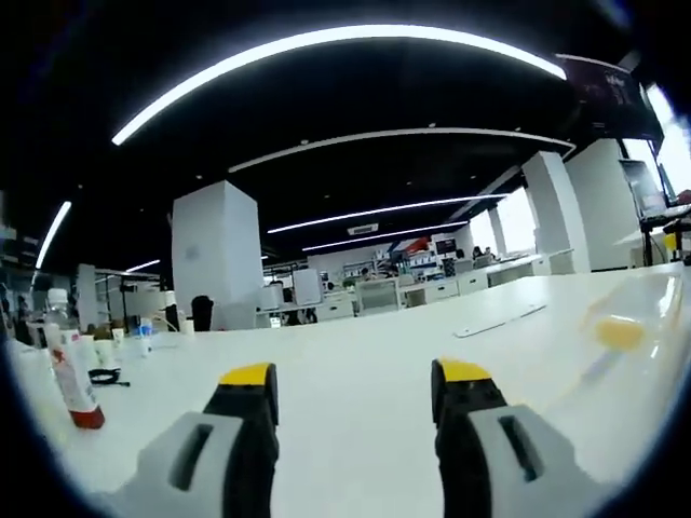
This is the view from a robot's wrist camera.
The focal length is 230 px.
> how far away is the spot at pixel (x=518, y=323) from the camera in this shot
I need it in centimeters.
From the lens, the spot at pixel (x=518, y=323) is about 41 centimeters away.
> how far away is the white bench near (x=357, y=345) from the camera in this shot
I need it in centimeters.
From the lens, the white bench near (x=357, y=345) is about 57 centimeters away.
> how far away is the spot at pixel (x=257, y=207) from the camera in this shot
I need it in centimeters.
From the lens, the spot at pixel (x=257, y=207) is about 369 centimeters away.
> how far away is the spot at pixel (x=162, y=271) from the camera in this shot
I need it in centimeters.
From the lens, the spot at pixel (x=162, y=271) is about 269 centimeters away.
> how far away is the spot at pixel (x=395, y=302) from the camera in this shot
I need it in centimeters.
From the lens, the spot at pixel (x=395, y=302) is about 232 centimeters away.
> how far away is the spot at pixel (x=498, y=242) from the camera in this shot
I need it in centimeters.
From the lens, the spot at pixel (x=498, y=242) is about 478 centimeters away.
